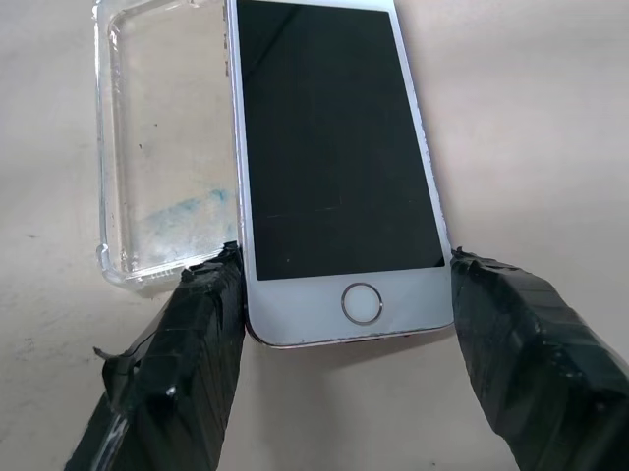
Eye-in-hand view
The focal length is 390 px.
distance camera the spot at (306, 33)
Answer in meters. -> Approx. 0.122m
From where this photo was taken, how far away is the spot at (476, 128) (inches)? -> Approx. 4.4in
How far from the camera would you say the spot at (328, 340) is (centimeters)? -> Approx. 9.5cm
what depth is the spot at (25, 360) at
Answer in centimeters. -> Approx. 11.3cm
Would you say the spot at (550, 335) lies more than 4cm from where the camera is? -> Yes
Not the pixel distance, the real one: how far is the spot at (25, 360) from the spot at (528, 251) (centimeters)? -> Approx. 14.3cm
